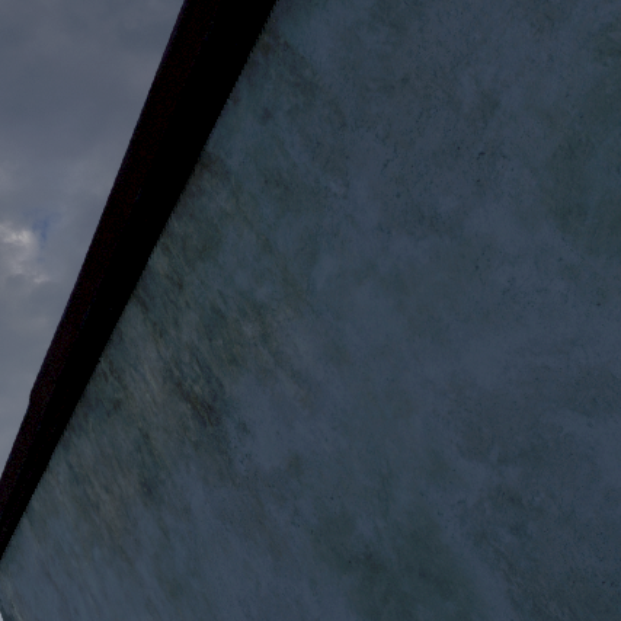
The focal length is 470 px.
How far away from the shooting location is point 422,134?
1134 mm

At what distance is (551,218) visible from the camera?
37.6 inches

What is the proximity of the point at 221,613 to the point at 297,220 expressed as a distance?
5.72 ft

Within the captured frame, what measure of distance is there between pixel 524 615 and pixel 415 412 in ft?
1.88

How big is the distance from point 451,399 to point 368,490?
17.4 inches

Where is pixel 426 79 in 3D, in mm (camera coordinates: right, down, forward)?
(285, -561, 1107)

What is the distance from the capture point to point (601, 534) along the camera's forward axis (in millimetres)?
970

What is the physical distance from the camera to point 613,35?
0.84 meters

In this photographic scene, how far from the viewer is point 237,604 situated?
1.98 metres

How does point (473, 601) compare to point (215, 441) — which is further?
point (215, 441)

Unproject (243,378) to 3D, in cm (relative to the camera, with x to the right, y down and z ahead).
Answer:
(-24, 25, 174)

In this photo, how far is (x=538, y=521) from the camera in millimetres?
1064

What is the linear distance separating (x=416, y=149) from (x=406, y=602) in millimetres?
1309

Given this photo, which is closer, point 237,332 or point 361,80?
point 361,80

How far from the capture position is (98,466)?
8.86ft

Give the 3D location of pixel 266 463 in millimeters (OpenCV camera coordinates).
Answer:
(-151, 557, 1724)

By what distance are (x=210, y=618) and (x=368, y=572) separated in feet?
3.55

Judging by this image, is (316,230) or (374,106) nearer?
(374,106)

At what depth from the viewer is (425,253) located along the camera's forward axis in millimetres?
1173

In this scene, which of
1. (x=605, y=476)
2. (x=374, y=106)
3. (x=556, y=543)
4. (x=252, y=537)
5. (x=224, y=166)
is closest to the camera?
(x=605, y=476)

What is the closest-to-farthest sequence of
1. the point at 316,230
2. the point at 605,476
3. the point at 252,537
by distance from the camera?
the point at 605,476, the point at 316,230, the point at 252,537

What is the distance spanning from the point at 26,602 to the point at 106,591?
1671mm

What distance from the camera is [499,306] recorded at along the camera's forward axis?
1.06 m
